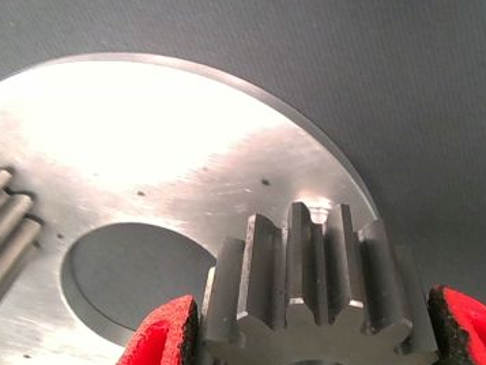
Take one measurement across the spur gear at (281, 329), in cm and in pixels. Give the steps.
Actual size ≈ 3.6 cm
Opposite edges: (202, 333), (428, 322)
Size in the image = √((428 − 202)² + (333 − 322)²) = 226 px
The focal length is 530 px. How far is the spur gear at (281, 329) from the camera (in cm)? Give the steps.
Depth = focal length × actual size / size in the image = 530 × 3.6 / 226 = 8.4 cm
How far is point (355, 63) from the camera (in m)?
0.117
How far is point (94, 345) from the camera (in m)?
0.161
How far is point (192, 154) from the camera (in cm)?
12.5
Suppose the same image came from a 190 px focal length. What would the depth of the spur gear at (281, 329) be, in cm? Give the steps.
Depth = focal length × actual size / size in the image = 190 × 3.6 / 226 = 3.0 cm
